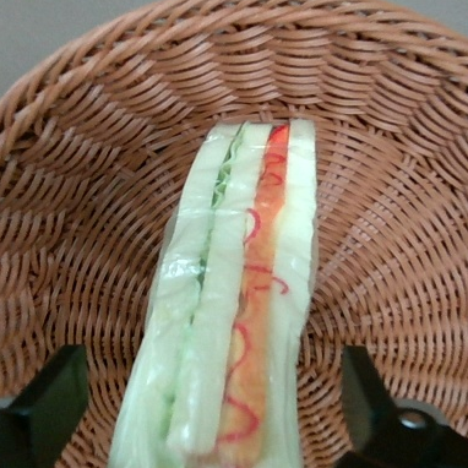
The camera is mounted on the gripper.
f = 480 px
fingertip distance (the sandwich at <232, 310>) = 3 cm
